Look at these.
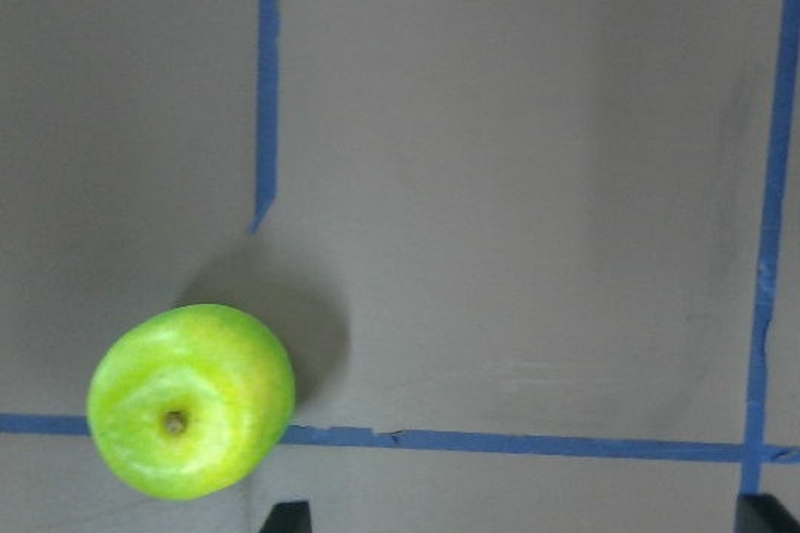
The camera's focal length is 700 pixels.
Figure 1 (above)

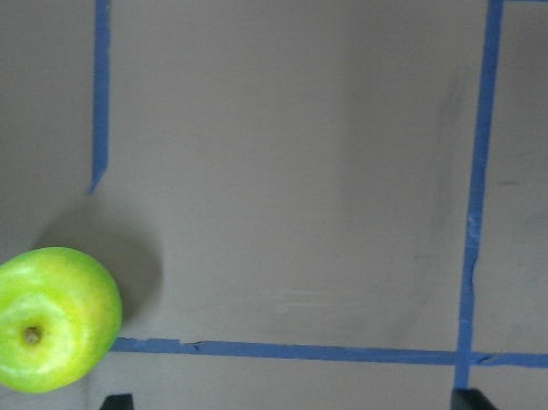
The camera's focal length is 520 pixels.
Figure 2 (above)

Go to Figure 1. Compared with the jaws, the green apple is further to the left in the image.
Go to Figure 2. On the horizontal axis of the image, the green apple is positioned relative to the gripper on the left.
